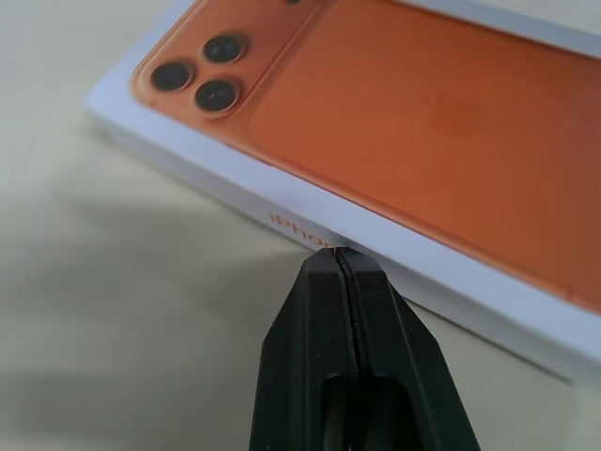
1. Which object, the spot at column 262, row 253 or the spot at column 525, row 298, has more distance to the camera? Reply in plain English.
My answer is the spot at column 262, row 253.
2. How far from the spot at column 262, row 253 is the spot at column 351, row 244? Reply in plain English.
The distance is about 3.4 cm.
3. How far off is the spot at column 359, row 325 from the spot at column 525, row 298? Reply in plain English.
It's about 4.0 cm.
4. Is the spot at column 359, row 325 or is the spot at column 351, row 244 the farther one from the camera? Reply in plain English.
The spot at column 351, row 244 is more distant.
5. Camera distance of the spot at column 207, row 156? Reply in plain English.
It's 9.5 cm away.
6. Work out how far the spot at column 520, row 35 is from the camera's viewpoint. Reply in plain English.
Around 10.5 cm.
